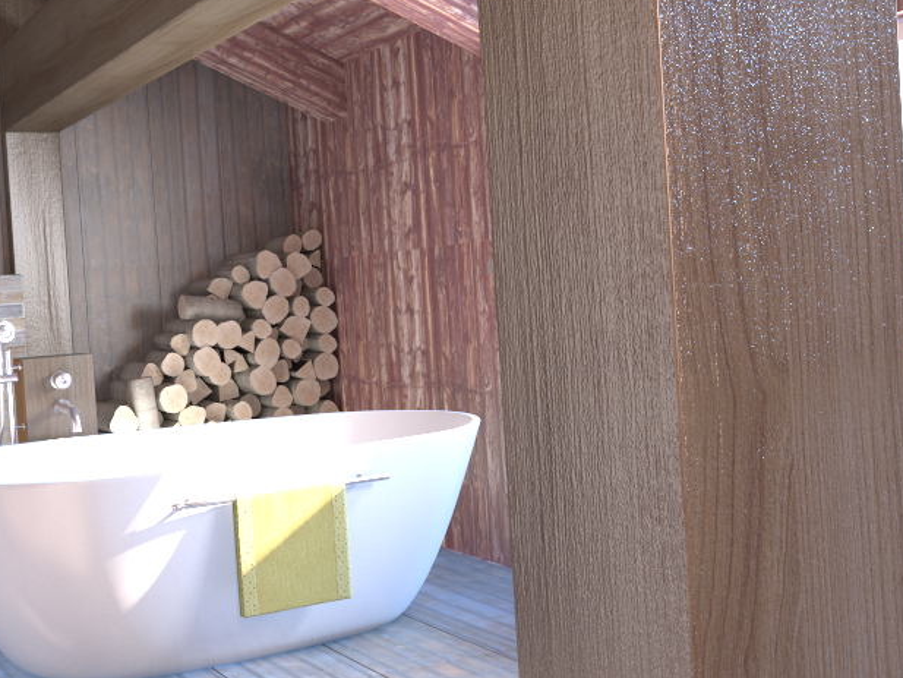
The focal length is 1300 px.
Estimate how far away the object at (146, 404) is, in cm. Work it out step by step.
Endpoints: (136, 378), (149, 430)
Real size ≈ 24.7 cm
Apparent size = sqrt((149 - 136)^2 + (430 - 378)^2) = 54 px
Distance from the camera = focal length * real size / apparent size = 1300 * 24.7 / 54 = 594.6 cm
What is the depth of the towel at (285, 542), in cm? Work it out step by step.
Endpoints: (292, 489), (292, 609)
Real size ≈ 35.4 cm
Apparent size = 609 - 489 = 120 px
Distance from the camera = focal length * real size / apparent size = 1300 * 35.4 / 120 = 383.5 cm
